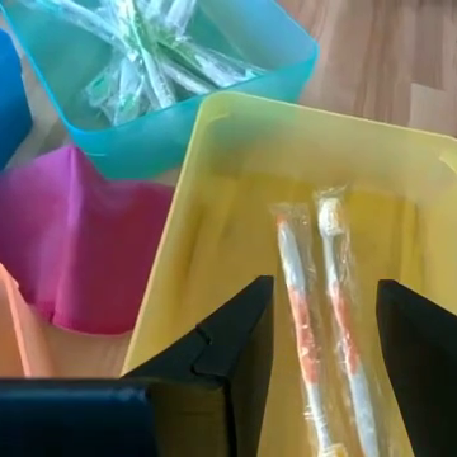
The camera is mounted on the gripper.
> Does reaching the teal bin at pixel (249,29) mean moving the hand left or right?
left
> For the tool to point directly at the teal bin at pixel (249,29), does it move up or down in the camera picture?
up
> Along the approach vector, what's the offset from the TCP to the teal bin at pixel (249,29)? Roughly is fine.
approximately 12in
